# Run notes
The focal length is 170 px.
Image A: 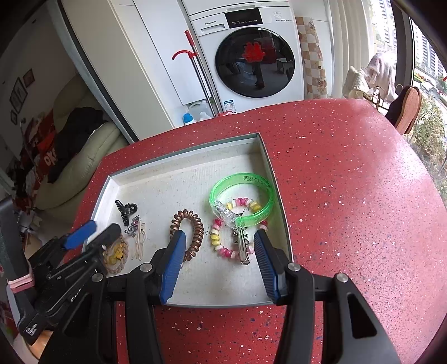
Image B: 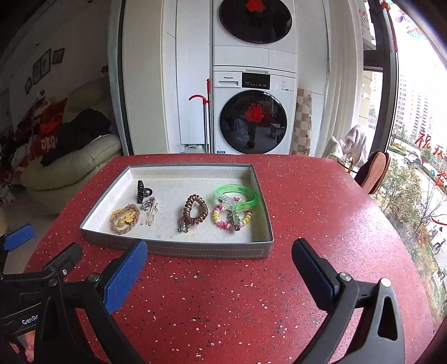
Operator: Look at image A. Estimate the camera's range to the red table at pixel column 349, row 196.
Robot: About 6.8 in from the camera.
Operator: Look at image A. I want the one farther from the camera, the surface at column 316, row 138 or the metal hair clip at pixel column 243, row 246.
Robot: The surface at column 316, row 138 is deeper.
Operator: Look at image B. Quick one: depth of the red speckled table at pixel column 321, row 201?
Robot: The depth is 12.4 in.
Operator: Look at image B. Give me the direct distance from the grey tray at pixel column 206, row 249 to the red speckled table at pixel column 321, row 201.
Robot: roughly 10.3 in
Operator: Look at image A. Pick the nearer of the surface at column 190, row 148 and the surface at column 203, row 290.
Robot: It's the surface at column 203, row 290.
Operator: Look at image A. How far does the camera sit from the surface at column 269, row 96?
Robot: The surface at column 269, row 96 sits about 39.8 in away.
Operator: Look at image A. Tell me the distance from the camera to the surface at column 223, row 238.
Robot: 7.5 in or so.
